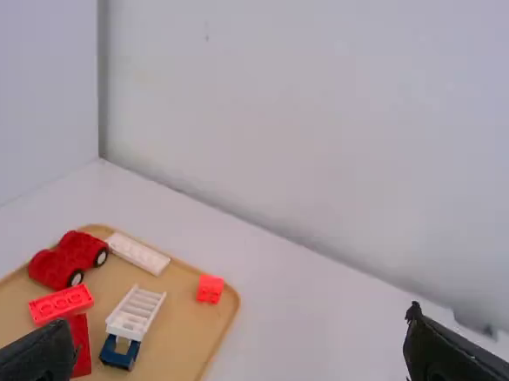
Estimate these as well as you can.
How far away along the pointing direction is the red car from the gripper fingertips?
=> About 28.8 centimetres along the axis.
Tell me how far the end effector's fingertips are from the small red brick.
=> About 35.8 centimetres straight-line.
Is the white plate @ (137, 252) leftward or rightward of the gripper?
=> I'd say left.
From the fingertips, how far forward (along the gripper axis) is the white plate?
=> Around 34.4 centimetres to go.
